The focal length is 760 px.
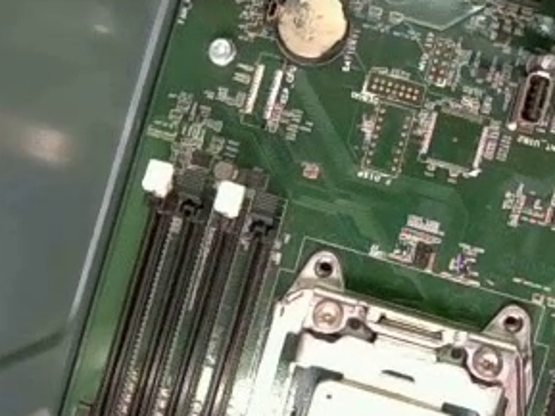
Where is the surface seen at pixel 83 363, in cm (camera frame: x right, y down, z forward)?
(-5.7, 4.6, 22.9)

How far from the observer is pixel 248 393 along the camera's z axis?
0.22 metres

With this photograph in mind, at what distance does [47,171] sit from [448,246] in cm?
11.0

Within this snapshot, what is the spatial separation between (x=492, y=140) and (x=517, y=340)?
2.25 inches

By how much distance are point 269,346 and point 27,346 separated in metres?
0.07

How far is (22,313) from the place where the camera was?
0.19 meters

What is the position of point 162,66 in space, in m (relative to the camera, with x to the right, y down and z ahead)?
(-0.034, -0.042, 0.226)

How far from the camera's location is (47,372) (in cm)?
21.4

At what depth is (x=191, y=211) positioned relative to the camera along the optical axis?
212 millimetres

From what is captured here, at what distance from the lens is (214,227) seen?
0.716ft

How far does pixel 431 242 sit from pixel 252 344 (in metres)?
0.06

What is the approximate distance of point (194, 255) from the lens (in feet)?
0.73

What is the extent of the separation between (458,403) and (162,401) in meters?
0.09

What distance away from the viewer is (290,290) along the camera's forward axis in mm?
218

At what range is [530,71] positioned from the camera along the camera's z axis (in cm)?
20.7

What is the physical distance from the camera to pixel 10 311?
7.09 inches

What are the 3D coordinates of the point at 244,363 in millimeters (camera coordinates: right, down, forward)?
(-9, 45, 221)

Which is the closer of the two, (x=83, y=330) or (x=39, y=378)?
(x=39, y=378)

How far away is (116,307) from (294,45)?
9.3cm

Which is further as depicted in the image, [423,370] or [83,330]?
[83,330]
